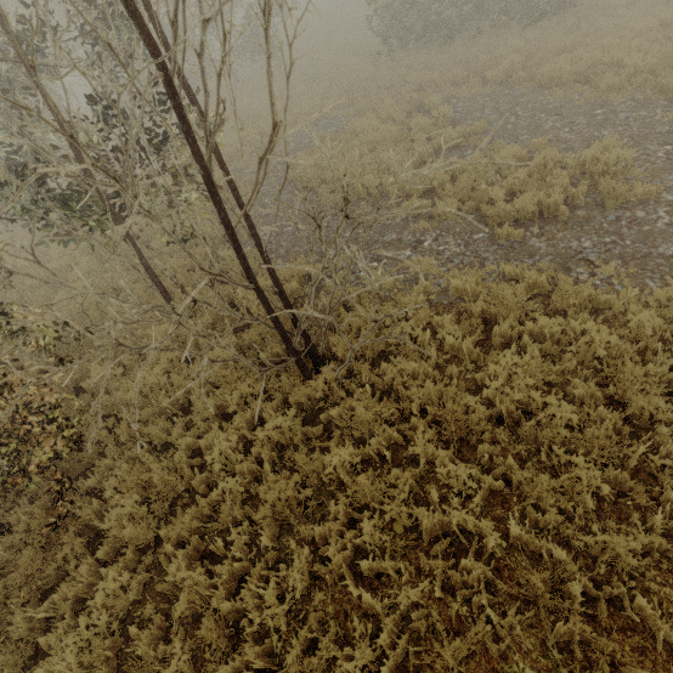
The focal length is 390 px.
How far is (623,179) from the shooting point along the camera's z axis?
8.08 meters

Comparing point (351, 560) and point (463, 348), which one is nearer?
point (351, 560)

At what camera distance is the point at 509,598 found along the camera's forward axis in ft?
12.2

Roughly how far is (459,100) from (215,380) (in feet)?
46.4

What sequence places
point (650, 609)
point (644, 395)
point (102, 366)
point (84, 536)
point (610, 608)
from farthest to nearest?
1. point (102, 366)
2. point (84, 536)
3. point (644, 395)
4. point (610, 608)
5. point (650, 609)

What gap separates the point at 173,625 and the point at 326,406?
3.03 metres

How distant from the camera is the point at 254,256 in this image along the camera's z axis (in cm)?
985

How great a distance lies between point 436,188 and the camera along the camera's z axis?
379 inches

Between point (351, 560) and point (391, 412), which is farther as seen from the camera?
point (391, 412)

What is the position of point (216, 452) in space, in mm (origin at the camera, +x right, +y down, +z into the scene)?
(-1581, 1535, 5189)

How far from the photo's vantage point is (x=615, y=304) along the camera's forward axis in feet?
18.7

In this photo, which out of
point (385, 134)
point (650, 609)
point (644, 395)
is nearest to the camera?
point (650, 609)

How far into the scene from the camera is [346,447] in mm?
4936

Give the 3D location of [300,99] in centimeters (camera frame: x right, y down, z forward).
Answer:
(-175, -1175, 1909)

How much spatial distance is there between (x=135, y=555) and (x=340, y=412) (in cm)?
315

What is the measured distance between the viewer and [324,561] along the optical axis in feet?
14.4

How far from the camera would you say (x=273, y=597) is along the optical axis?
12.7 feet

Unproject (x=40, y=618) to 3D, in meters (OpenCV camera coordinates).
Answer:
(-3.54, 3.38, 4.74)

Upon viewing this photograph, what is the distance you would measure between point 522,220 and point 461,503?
6011mm

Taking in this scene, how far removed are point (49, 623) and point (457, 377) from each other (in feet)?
19.6

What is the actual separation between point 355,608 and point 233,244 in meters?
4.03

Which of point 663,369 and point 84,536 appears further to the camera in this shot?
point 84,536

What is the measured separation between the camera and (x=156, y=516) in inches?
211
